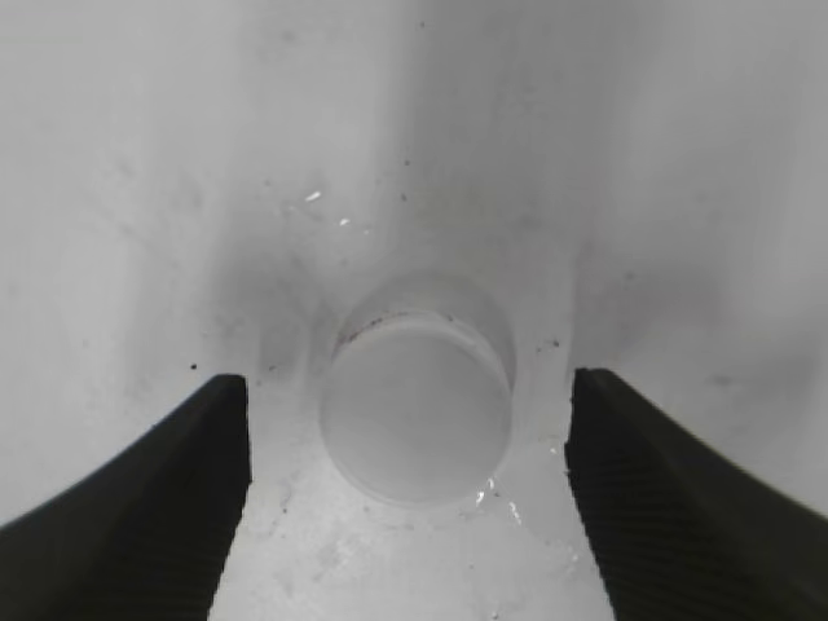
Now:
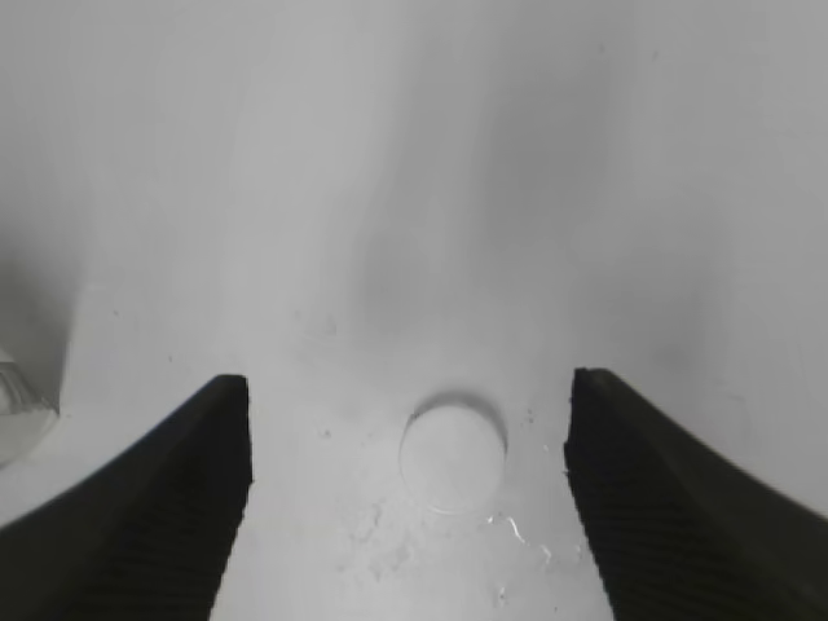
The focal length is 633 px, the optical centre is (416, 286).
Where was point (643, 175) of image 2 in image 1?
out of view
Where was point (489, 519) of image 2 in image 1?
[478, 500]
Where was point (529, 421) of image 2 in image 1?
[553, 345]
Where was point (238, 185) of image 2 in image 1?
out of view
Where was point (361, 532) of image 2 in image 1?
[266, 523]
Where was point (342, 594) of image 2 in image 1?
[238, 613]
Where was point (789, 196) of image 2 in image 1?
out of view
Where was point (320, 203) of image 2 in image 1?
out of view
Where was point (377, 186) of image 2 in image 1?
out of view
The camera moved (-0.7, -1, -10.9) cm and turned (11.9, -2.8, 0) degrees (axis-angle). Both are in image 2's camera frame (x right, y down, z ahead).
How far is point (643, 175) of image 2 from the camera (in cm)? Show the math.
Same point in image 1: out of view, so can't triangulate
Depth by eye ≈ 23.2 cm
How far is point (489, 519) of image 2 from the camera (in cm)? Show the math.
Same point in image 1: (478, 500)
Lens distortion: small
Without the rotation = (478, 500) rotated by (-11.9, 2.8, 0) degrees = (517, 662)
Shift in y = 662 - 519 = 143 px
Pixels from centre = 662 - 286 = 376 px
Depth = (focal length · move down - pixels from centre · move ahead) / shift = (633 · (-1) - 376 · (-10.9)) / 143 = (-633 - (-4098.4)) / 143 = 3465.4 / 143 = 24.2 cm
